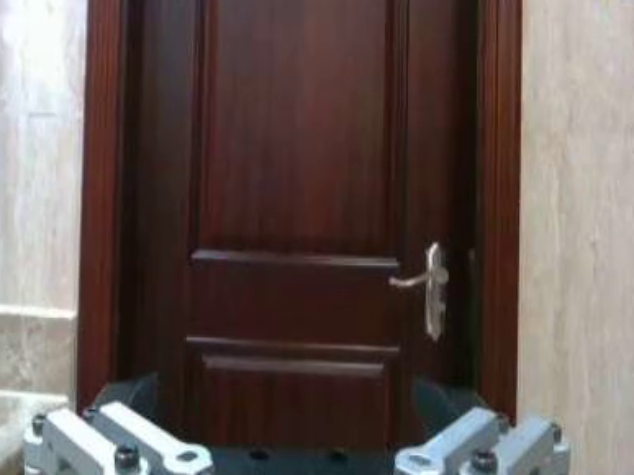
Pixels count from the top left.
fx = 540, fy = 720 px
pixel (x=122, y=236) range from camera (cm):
99.8
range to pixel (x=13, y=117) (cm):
99.6
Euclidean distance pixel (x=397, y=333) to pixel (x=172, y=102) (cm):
59.4
